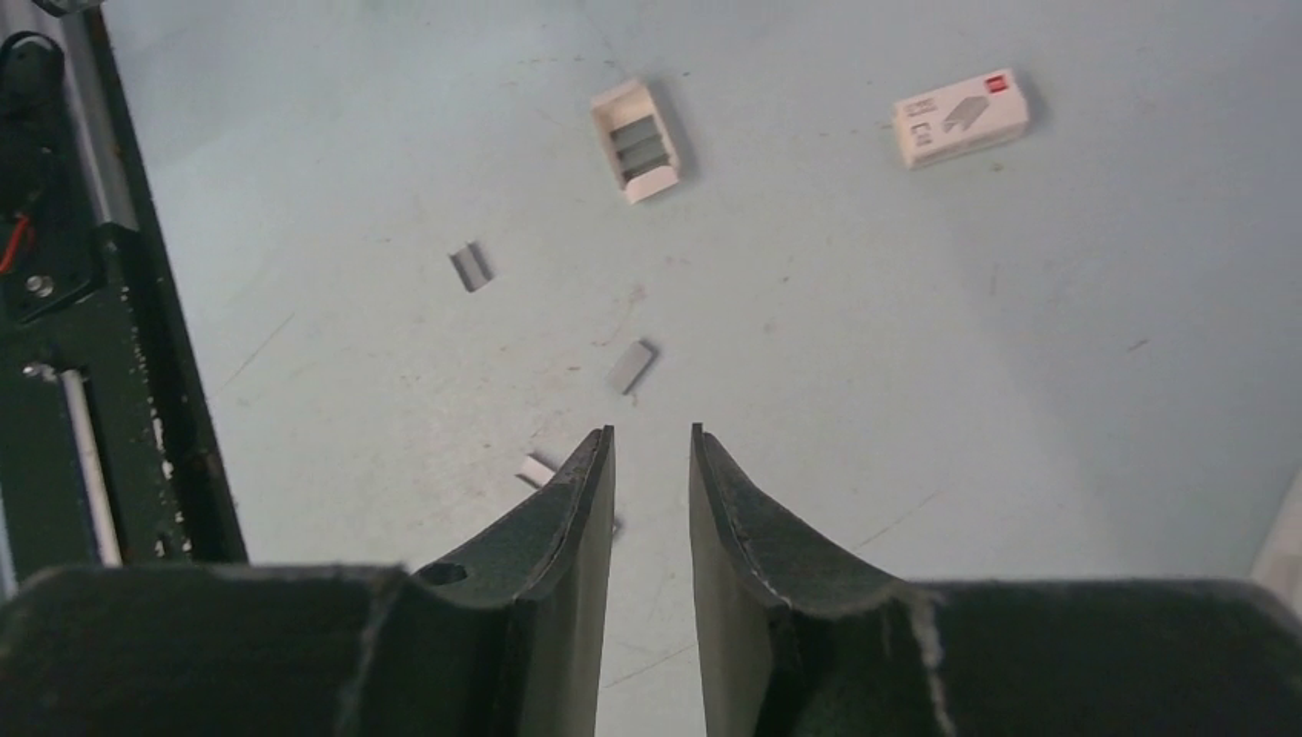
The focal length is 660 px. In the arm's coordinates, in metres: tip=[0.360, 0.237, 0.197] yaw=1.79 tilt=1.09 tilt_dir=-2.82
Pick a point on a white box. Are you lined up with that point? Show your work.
White box: pixel (969, 115)
Spot straight below the gripper: (725, 471)
Error right in the image ≈ 0.121 m
Error up in the image ≈ 0.164 m
Image right, in the arm's axes = (cos(yaw), sin(yaw)) = (cos(1.79), sin(1.79)) = (-0.217, 0.976)
Image up, in the arm's axes = (-sin(yaw), cos(yaw)) = (-0.976, -0.217)
Move = error right × image right + error up × image up = 0.121 × (-0.217, 0.976) + 0.164 × (-0.976, -0.217) = (-0.186, 0.083) m
Target = tip + move = (0.360, 0.237) + (-0.186, 0.083) = (0.174, 0.320) m
Distance to move = √((-0.186)² + 0.083²) = 0.204 m
Lined up (within 0.02 m)? 0.204 ≥ 0.02, so no
